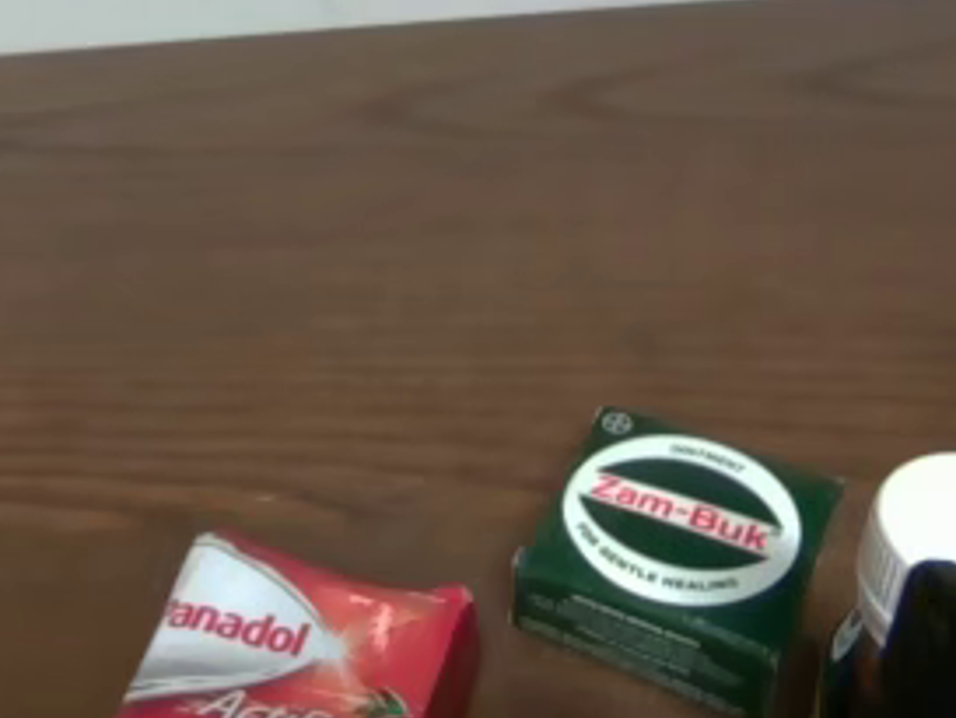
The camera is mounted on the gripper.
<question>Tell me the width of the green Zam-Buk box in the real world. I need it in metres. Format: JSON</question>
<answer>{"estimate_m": 0.060}</answer>
